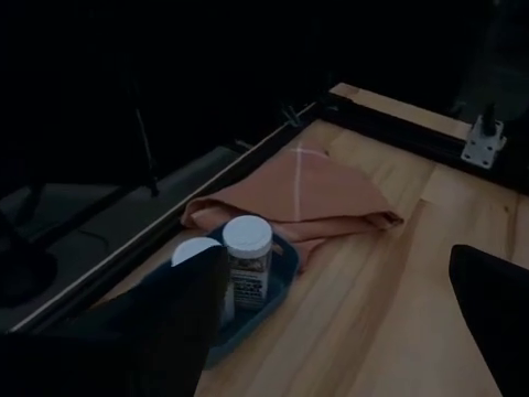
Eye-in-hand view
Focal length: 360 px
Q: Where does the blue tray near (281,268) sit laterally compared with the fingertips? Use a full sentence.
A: Lining my fingers up with the blue tray near (281,268) takes a sideways move of 4.3 centimetres left.
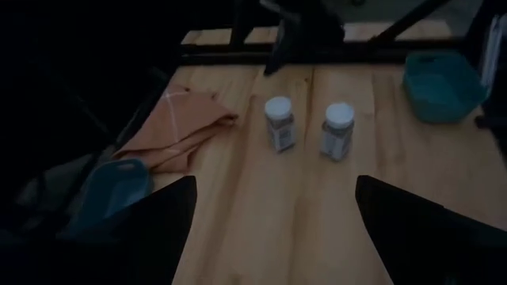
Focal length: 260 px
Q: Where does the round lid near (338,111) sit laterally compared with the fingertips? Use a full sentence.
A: Lining my fingers up with the round lid near (338,111) takes a sideways move of 12.2 centimetres right.
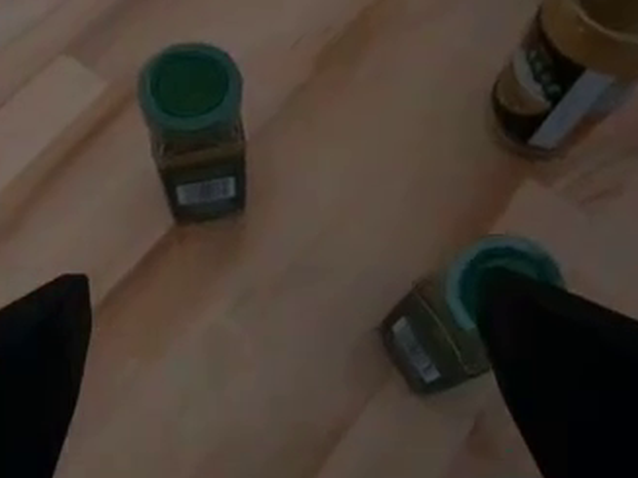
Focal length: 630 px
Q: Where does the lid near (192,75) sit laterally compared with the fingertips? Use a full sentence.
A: Lining my fingers up with the lid near (192,75) takes a sideways move of 2.7 centimetres left.
